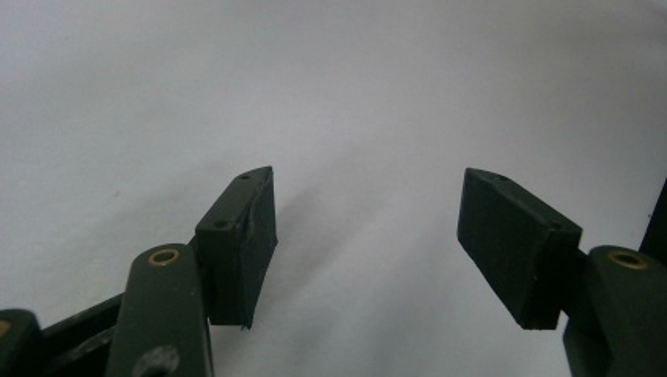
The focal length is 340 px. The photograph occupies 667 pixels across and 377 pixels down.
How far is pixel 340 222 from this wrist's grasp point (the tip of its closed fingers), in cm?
2.6

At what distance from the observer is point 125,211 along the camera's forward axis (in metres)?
0.117

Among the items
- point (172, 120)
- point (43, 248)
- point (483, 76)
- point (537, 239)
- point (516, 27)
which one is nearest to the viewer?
point (537, 239)

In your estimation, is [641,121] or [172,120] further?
[641,121]

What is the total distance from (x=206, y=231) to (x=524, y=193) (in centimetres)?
7.3

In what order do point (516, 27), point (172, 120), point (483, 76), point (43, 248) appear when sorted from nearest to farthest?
point (43, 248)
point (172, 120)
point (483, 76)
point (516, 27)

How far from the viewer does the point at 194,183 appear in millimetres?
126

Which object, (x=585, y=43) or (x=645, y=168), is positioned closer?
(x=645, y=168)

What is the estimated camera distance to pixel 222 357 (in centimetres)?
11.1

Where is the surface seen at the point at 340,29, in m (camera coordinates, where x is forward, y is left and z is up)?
(0.167, -0.004, 0.078)

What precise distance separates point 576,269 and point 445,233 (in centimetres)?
7.9

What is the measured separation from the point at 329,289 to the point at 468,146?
9.7 centimetres

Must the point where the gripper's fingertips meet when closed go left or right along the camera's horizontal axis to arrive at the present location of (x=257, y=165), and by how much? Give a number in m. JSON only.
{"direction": "left", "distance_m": 0.040}

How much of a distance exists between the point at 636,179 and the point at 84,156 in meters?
0.267

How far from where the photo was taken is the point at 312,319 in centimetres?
12.2

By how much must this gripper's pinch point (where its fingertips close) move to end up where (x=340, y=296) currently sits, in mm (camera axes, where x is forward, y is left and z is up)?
(14, 7, -34)

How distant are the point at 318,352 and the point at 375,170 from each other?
75 millimetres

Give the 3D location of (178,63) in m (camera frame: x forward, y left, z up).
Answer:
(0.139, 0.063, 0.051)

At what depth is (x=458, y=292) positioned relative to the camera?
0.459 feet

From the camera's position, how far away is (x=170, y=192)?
0.402 feet

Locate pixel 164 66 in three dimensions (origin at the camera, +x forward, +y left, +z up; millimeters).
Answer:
(136, 68, 49)

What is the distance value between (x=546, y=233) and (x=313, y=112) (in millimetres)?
104

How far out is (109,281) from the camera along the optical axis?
109 millimetres

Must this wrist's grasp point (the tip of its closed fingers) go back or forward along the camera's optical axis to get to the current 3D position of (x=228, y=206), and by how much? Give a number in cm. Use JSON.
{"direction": "back", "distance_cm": 3.8}

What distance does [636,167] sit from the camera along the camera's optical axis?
19.3 cm

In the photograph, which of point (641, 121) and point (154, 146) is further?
point (641, 121)

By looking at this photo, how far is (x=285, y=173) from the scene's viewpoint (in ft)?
0.447
